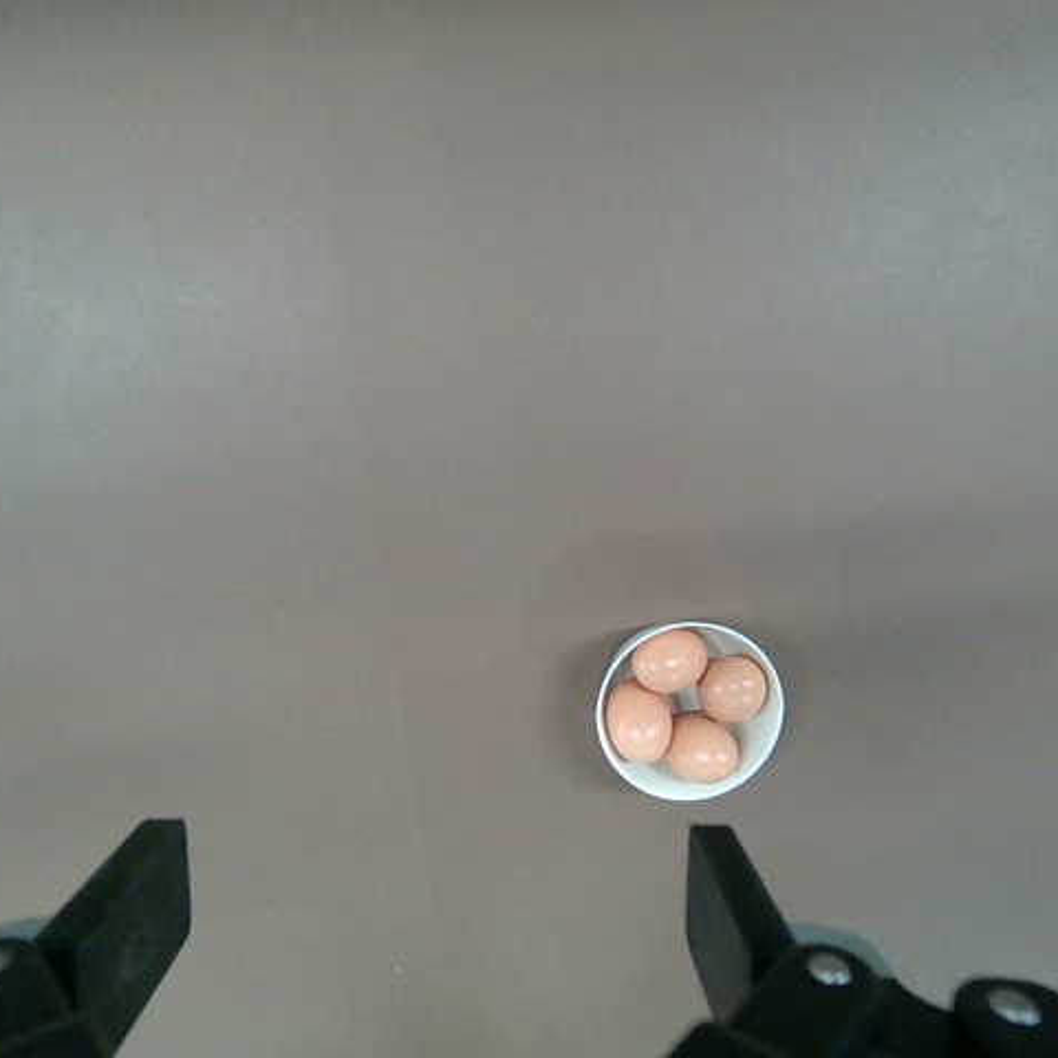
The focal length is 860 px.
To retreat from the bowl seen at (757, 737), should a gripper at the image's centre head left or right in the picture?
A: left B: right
A
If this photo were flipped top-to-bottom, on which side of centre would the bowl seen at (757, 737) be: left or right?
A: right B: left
A
